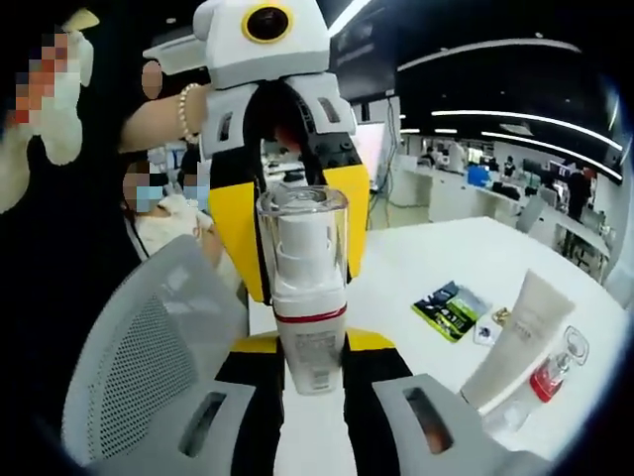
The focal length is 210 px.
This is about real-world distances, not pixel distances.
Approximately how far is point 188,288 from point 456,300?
1.516 ft

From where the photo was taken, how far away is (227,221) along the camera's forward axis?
0.077 meters

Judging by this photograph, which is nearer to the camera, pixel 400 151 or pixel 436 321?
pixel 436 321

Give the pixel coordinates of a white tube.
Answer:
(520, 332)

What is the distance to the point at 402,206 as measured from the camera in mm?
3430

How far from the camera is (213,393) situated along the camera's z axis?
0.050 meters

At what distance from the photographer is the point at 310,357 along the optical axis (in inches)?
3.35

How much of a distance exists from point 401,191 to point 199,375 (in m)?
3.704

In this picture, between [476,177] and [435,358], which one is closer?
[435,358]

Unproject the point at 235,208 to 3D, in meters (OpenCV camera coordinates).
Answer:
(-0.031, -0.012, 0.078)

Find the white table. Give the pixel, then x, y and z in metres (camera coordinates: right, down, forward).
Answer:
(425, 258), at (0.296, 0.049, 0.502)

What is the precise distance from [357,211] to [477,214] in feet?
9.260

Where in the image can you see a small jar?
[500,318]

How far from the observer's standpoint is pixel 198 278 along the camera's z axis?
271mm

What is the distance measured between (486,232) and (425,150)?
15.206 ft

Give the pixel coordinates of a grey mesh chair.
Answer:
(148,346)

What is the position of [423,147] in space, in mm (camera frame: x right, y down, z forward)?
(2664, -2248, 4254)

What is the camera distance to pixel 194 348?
0.698 ft

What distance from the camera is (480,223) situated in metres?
0.758

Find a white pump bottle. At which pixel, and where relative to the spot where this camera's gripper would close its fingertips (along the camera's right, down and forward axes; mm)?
(309, 318), offset (-13, -27, -56)

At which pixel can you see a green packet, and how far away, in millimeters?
(452,307), 319 millimeters

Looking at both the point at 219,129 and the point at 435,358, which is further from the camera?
the point at 435,358

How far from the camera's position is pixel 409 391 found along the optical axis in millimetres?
52
